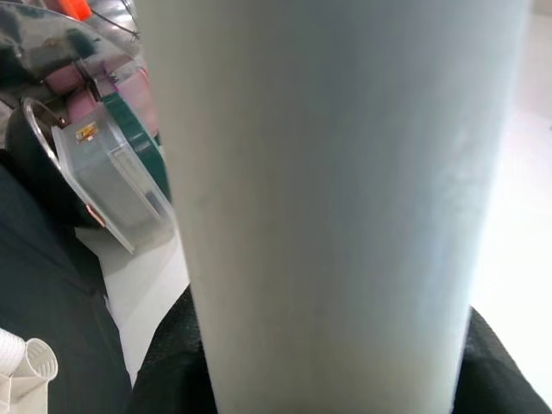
Question: Which is closer to the camera if you compare the spot at column 144, row 216 and the spot at column 201, row 379?
Answer: spot at column 201, row 379

Question: What's the z-distance of the leg at column 335, row 207 from the camera? I need it in m. Digits only.
Answer: 0.051

Question: How far back from the lens is the spot at column 317, row 14? I need it in m. Digits only.
Answer: 0.042

Question: Can you tell how far the spot at column 164, row 30 is from the camera? I need it in m. Digits only.
Answer: 0.047

Question: Please identify which of the spot at column 412, row 79 and the spot at column 138, row 269 is nearest the camera.
Answer: spot at column 412, row 79

Question: What's the distance to the spot at column 507, row 366 from the camera position? I need it in m. Digits only.
Answer: 0.062

Question: What's the distance between the leg at column 335, row 207 and the spot at column 412, row 79? I need it in m. Digits only.
Answer: 0.020

